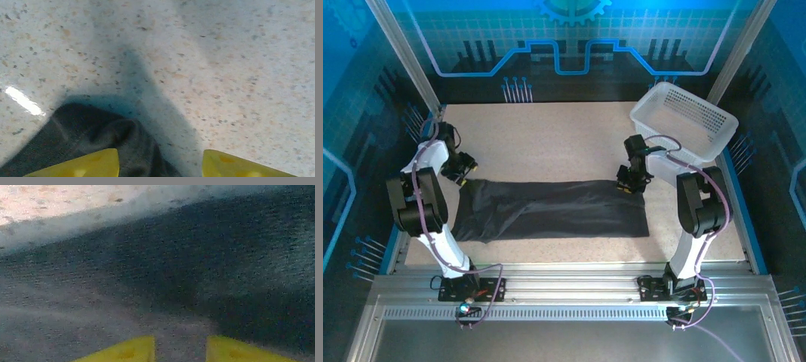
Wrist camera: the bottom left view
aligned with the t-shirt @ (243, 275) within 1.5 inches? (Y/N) Y
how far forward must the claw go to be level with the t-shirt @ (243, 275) Around 0.006 metres forward.
